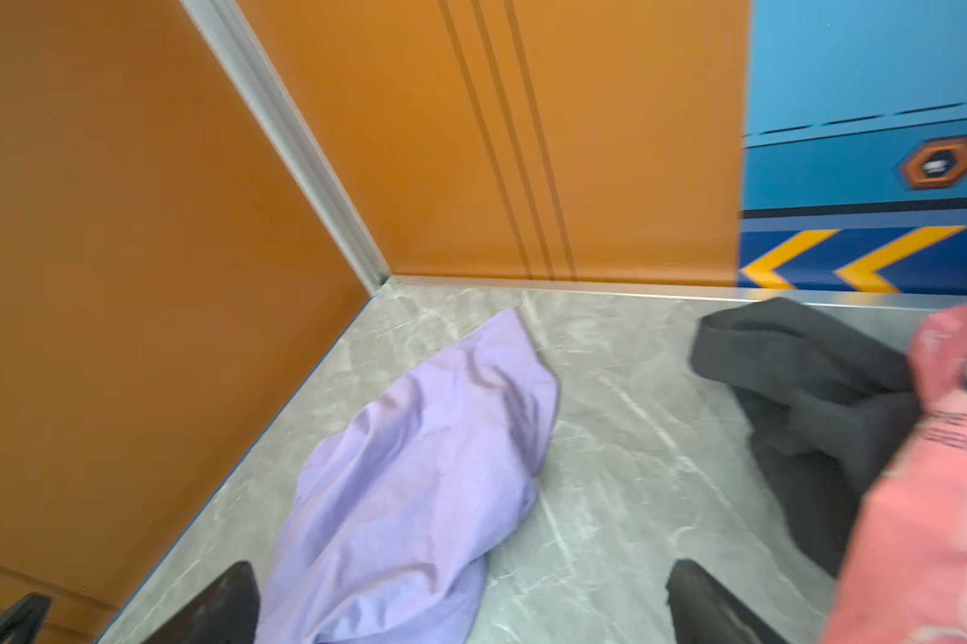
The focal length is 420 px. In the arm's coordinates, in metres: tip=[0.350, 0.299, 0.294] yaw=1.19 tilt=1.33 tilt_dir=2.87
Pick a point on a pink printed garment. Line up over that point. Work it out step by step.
Pink printed garment: at (945, 629)
Where the gripper would land: below the image
Gap right in the image ~ 0.145 m
Gap up in the image ~ 0.015 m
Image right, in the arm's axes = (cos(yaw), sin(yaw)) = (cos(1.19), sin(1.19)) = (0.372, 0.928)
Image up, in the arm's axes = (-sin(yaw), cos(yaw)) = (-0.928, 0.372)
Move = gap right * image right + gap up * image up = 0.145 * (0.372, 0.928) + 0.015 * (-0.928, 0.372) = (0.040, 0.140) m
Goal = tip + move = (0.350, 0.299) + (0.040, 0.140) = (0.390, 0.439) m
Distance to move = sqrt(0.040**2 + 0.140**2) = 0.146 m
Already lined up (within 0.02 m)? 0.146 >= 0.02, so no
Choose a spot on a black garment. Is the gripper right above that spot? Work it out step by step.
Black garment: at (818, 381)
Where the gripper would land: below the image
Gap right in the image ~ 0.201 m
Gap up in the image ~ 0.178 m
Image right, in the arm's axes = (cos(yaw), sin(yaw)) = (cos(1.19), sin(1.19)) = (0.372, 0.928)
Image up, in the arm's axes = (-sin(yaw), cos(yaw)) = (-0.928, 0.372)
Move = gap right * image right + gap up * image up = 0.201 * (0.372, 0.928) + 0.178 * (-0.928, 0.372) = (-0.090, 0.253) m
Goal = tip + move = (0.350, 0.299) + (-0.090, 0.253) = (0.260, 0.552) m
Distance to move = sqrt((-0.090)**2 + 0.253**2) = 0.269 m
Lined up (within 0.02 m)? 0.269 >= 0.02, so no
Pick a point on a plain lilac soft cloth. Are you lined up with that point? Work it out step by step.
Plain lilac soft cloth: at (417, 491)
Where the gripper would land: below the image
Gap right in the image ~ -0.153 m
Gap up in the image ~ 0.190 m
Image right, in the arm's axes = (cos(yaw), sin(yaw)) = (cos(1.19), sin(1.19)) = (0.372, 0.928)
Image up, in the arm's axes = (-sin(yaw), cos(yaw)) = (-0.928, 0.372)
Move = gap right * image right + gap up * image up = -0.153 * (0.372, 0.928) + 0.190 * (-0.928, 0.372) = (-0.233, -0.071) m
Goal = tip + move = (0.350, 0.299) + (-0.233, -0.071) = (0.117, 0.228) m
Distance to move = sqrt((-0.233)**2 + (-0.071)**2) = 0.244 m
Lined up (within 0.02 m)? 0.244 >= 0.02, so no
